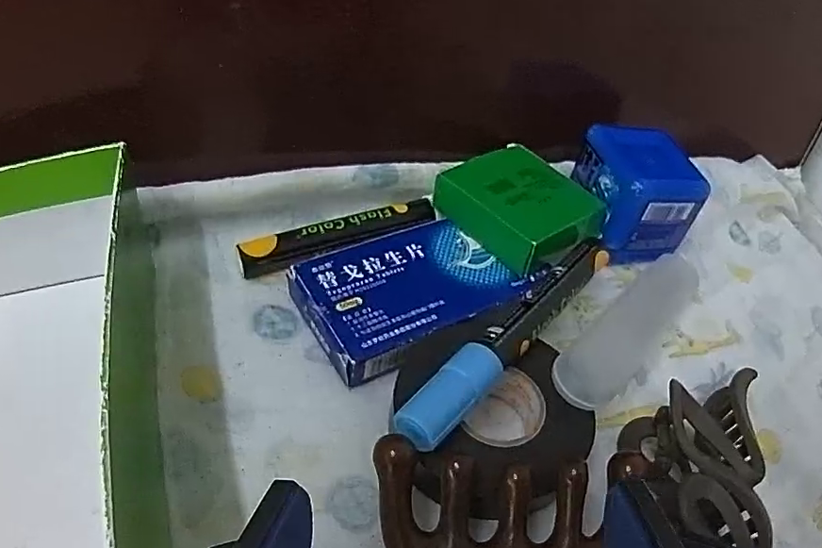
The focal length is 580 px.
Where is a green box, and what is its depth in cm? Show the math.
Position in the image: (524, 211)
Endpoints: (461, 163), (570, 246)
Span in pixels = √((570 − 461)² + (246 − 163)²) = 137 px
Actual span ≈ 6.3 cm
Distance = focal length × actual span / span in pixels = 580 × 6.3 / 137 = 26.7 cm
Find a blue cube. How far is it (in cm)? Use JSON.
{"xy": [650, 186], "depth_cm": 25.5}
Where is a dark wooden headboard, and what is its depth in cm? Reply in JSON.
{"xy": [288, 15], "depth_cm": 19.6}
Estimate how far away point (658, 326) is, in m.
0.252
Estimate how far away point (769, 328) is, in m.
0.290
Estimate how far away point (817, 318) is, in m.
0.306
